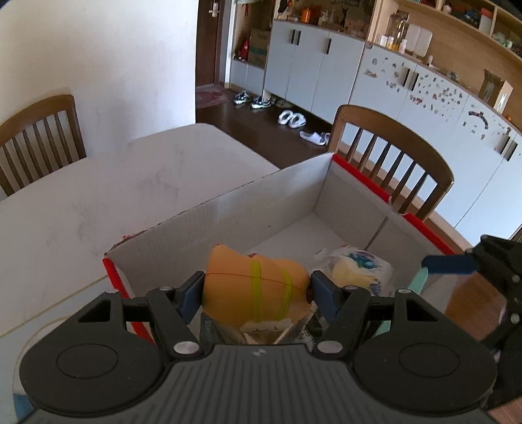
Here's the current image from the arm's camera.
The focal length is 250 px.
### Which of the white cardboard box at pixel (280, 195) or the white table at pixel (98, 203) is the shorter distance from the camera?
the white cardboard box

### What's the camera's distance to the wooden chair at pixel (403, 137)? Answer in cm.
around 65.6 cm

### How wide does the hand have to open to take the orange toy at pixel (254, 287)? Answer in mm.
around 37 mm

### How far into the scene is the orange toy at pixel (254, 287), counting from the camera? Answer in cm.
around 11.9 cm

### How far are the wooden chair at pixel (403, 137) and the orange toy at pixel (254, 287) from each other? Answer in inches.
around 30.1 in

